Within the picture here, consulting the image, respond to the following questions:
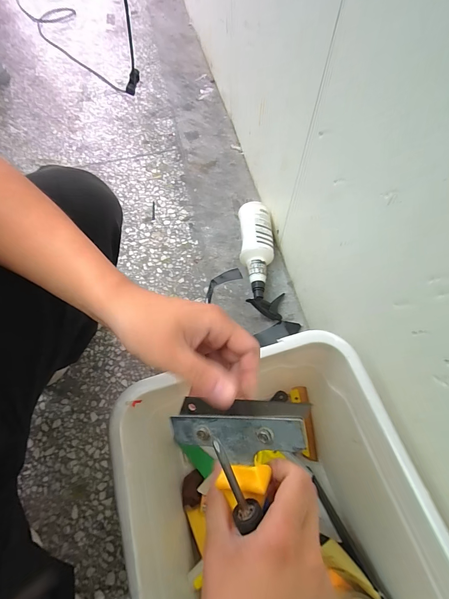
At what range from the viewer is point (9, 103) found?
1177mm

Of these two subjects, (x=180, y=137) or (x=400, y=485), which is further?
(x=180, y=137)

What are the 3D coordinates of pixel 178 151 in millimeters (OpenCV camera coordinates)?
(-154, -500, 1000)

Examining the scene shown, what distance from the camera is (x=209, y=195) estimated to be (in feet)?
2.97

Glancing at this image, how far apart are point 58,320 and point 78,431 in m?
0.30

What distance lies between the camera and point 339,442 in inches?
20.96

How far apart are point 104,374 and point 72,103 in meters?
1.12

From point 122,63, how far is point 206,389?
1.64m

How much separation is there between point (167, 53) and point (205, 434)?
5.448ft

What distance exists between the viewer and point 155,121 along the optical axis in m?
1.09

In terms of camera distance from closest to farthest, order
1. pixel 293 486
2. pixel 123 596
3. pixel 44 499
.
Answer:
pixel 293 486
pixel 123 596
pixel 44 499

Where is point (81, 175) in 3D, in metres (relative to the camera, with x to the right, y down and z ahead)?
(-0.166, -0.144, 0.344)

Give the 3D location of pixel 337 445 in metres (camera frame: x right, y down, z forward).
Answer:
(0.204, 0.264, 0.535)

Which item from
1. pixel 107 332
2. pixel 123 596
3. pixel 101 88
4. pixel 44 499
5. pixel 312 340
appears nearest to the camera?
pixel 312 340

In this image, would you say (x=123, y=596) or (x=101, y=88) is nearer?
(x=123, y=596)

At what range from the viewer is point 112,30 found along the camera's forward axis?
1476 mm

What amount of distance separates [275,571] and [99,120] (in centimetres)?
133.5

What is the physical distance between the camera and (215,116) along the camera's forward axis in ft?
3.56

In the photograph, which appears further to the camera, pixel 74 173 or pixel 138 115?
pixel 138 115

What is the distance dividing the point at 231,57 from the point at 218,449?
1051 mm

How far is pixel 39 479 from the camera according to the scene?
56.3 cm

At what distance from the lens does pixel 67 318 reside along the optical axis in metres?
0.44

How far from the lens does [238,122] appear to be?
3.023 ft
